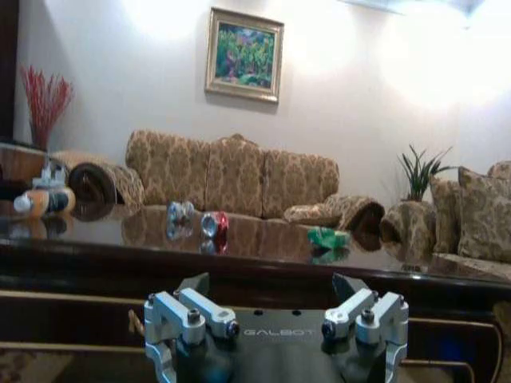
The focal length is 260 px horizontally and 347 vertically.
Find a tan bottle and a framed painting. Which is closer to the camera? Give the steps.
Tan bottle: at (36, 203), depth: about 74.9 cm
Framed painting: at (243, 41), depth: about 276.0 cm
Depths: 74.9 < 276.0
Answer: tan bottle
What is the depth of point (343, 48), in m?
2.902
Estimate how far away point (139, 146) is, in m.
2.367
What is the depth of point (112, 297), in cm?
62.3
